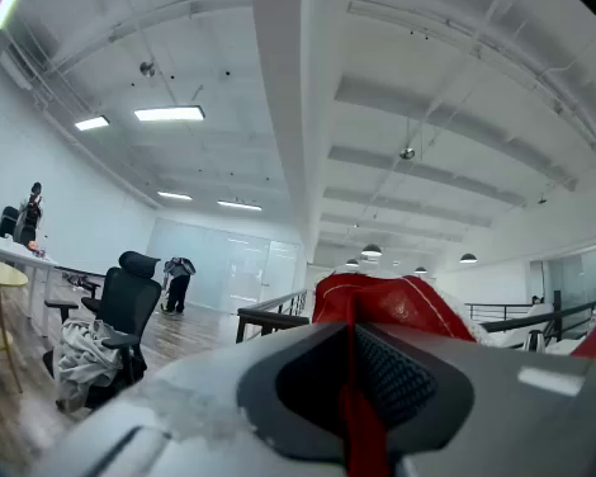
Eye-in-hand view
Prompt: Tell me the distance from the viewpoint to pixel <249, 264>. Give it in feet. A rough figure will do. Return JSON.
Response: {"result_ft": 19}

Prompt: Distance, pixel <431, 175> to pixel <213, 137>? Give it in feet. A rough figure will do. Return JSON.
Response: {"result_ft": 16}

Prompt: Give me the depth of pixel <493, 220>. Give it in feet. A rough figure will do. Return JSON.
Response: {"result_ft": 13}

Prompt: Estimate the distance from the camera to pixel <505, 108>. Give it in feet. A rough figure will do. Return JSON.
Response: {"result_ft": 4}

Prompt: Is pixel <193, 315> in excess of 9 feet from the lens? Return JSON.
Response: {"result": true}

Prompt: What is the Euclidean distance between pixel <505, 108> and pixel <193, 315>? Give it in feet. A rough figure will do. Return JSON.
Response: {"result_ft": 23}

Prompt: Which one is more in the foreground, pixel <349, 236> or pixel <431, 175>? Return JSON.
Response: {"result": "pixel <431, 175>"}

